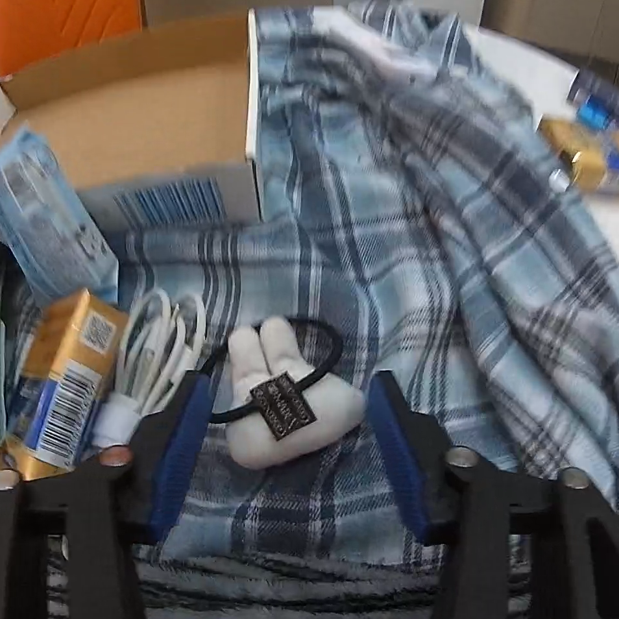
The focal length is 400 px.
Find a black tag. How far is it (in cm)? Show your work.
Location: (279, 402)
Edge pixels: (263, 417), (301, 393)
Size in the image = sqrt((301 - 263)**2 + (417 - 393)**2) = 45 px
Real size ~ 1.4 cm
Distance = focal length * real size / size in the image = 400 * 1.4 / 45 = 12.4 cm
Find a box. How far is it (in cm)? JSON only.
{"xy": [146, 119], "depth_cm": 25.0}
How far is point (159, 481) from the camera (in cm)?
7.1
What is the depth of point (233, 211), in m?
0.181
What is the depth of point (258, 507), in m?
0.113
